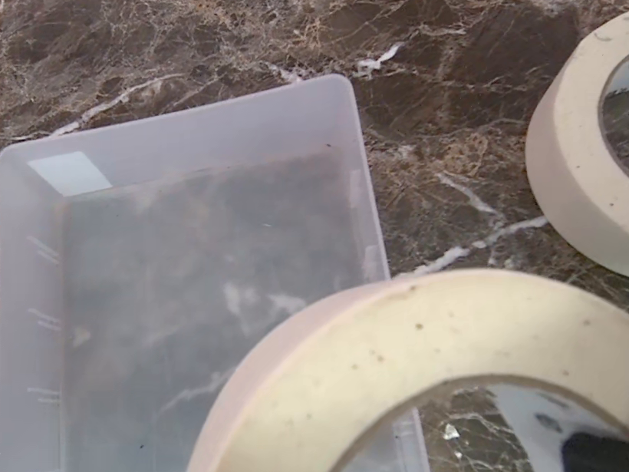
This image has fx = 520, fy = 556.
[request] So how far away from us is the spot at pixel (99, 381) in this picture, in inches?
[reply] The spot at pixel (99, 381) appears at a camera distance of 9.8in.
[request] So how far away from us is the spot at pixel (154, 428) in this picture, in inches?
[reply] The spot at pixel (154, 428) appears at a camera distance of 9.5in.
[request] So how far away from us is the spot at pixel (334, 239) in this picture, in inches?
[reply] The spot at pixel (334, 239) appears at a camera distance of 10.7in.
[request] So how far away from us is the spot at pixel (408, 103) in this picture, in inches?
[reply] The spot at pixel (408, 103) appears at a camera distance of 11.8in.
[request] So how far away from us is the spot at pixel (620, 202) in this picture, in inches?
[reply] The spot at pixel (620, 202) appears at a camera distance of 9.5in.
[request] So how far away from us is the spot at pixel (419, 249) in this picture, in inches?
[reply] The spot at pixel (419, 249) appears at a camera distance of 10.7in.
